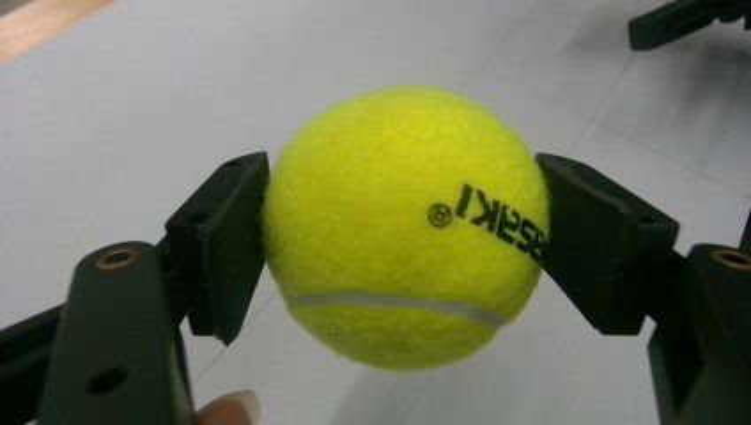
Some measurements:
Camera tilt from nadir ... 29 degrees
